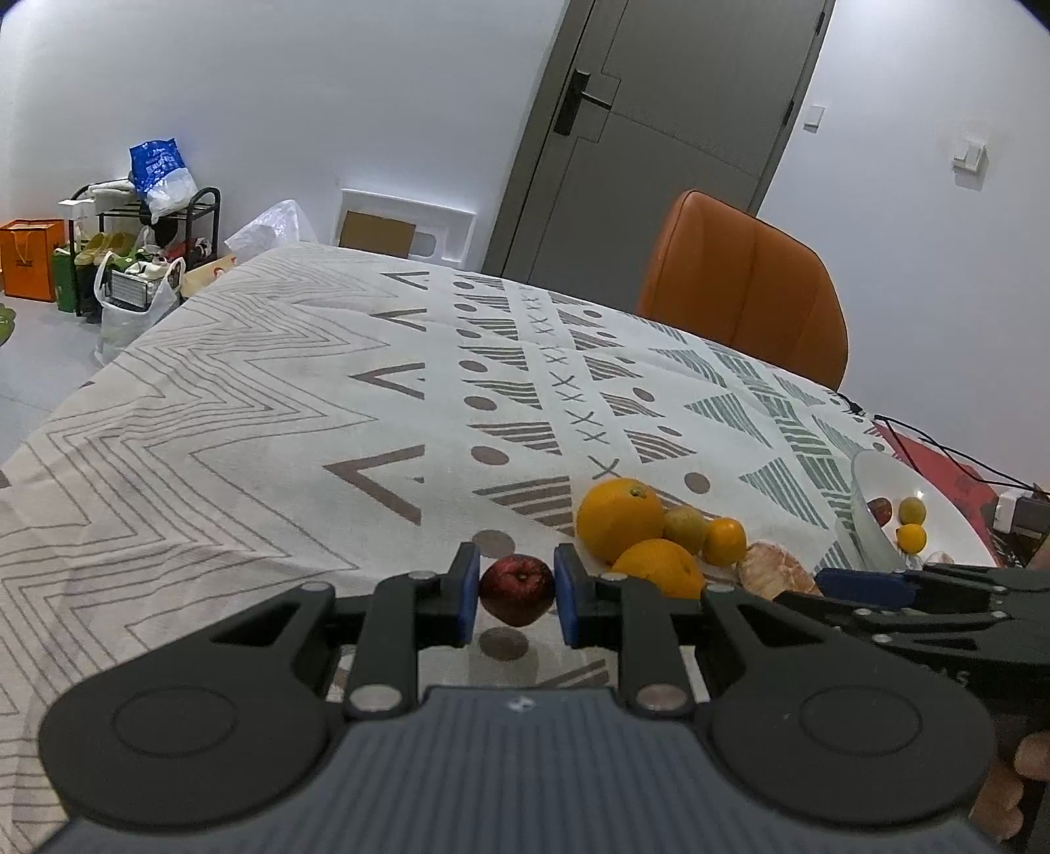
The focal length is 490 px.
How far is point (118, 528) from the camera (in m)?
0.141
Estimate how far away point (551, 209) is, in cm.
153.2
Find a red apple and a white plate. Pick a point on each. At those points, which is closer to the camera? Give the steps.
Red apple: at (516, 591), depth ≈ 12.8 cm
White plate: at (880, 475), depth ≈ 33.4 cm
Comparison: 12.8 < 33.4
Closer: red apple
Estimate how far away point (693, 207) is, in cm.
67.2
